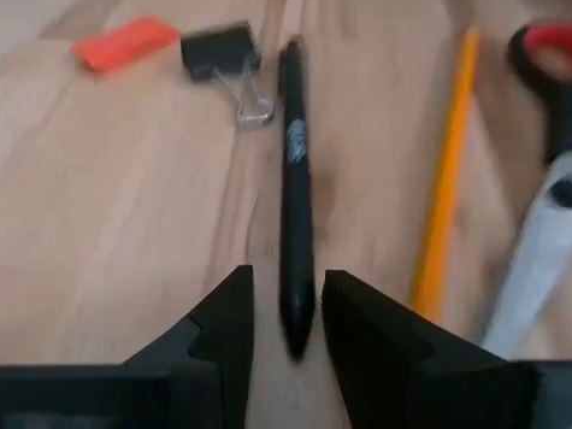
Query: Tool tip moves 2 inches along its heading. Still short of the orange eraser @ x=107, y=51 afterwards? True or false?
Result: True.
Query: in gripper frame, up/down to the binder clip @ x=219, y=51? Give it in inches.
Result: 2.4 inches up.
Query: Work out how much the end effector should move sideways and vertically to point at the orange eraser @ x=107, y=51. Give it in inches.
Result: 3.1 inches to the left, 2.5 inches up.
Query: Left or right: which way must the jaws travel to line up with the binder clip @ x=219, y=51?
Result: Left.
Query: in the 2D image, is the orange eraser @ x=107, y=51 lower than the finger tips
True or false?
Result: False.
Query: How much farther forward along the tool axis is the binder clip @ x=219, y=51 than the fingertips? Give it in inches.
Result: 3.5 inches.
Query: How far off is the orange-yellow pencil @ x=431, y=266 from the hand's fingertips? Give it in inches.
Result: 1.6 inches.
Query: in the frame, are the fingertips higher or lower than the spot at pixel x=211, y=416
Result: Higher.
